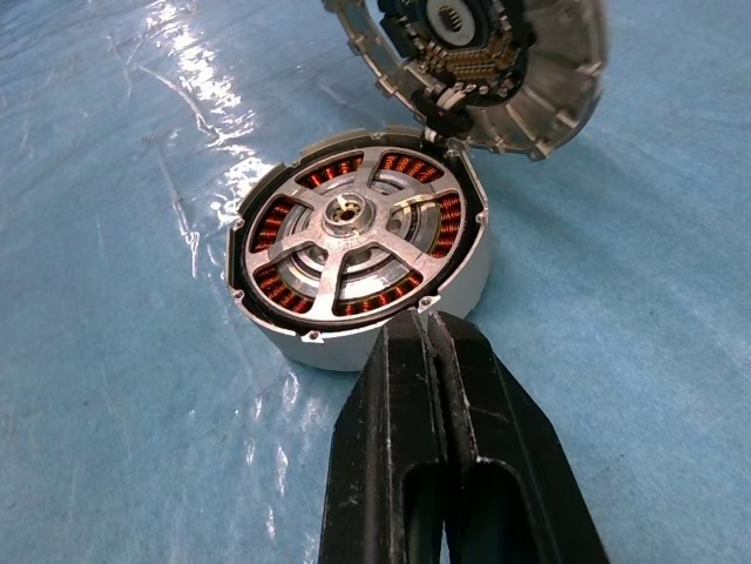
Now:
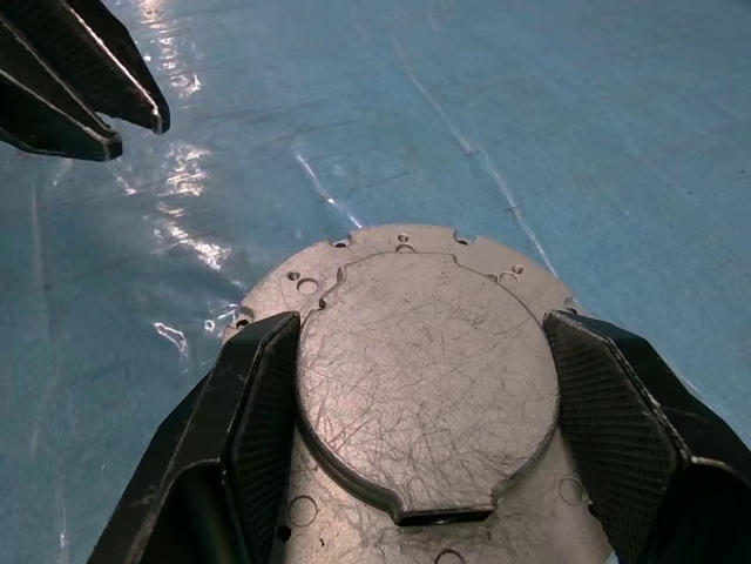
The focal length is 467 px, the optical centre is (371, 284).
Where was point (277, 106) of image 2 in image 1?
[302, 61]
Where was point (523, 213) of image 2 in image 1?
hidden
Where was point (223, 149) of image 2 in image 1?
[270, 96]
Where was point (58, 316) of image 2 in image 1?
[190, 208]
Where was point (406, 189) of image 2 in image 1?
hidden
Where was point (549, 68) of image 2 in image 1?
out of view
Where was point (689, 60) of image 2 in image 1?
out of view
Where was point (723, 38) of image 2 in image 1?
out of view
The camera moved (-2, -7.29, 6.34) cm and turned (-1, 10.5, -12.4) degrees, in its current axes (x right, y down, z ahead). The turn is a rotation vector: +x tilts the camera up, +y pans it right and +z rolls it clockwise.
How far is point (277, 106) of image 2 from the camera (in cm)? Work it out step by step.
Same point in image 1: (302, 61)
Lens distortion: small
Corrected for the turn = (302, 61) rotated by (1, -10.5, 12.4) degrees = (265, 23)
Shift in y = 23 - 106 = -83 px
Pixels from centre = 23 - 284 = -261 px
Depth = (focal length * move down - pixels from centre * move ahead) / shift = (467 * (-7.29) - (-261) * 6.34) / (-83) = (-3404.43 - (-1654.74)) / (-83) = -1749.69 / (-83) = 21.1 cm
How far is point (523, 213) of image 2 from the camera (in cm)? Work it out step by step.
Same point in image 1: hidden, so can't triangulate
Depth by eye: about 17.3 cm
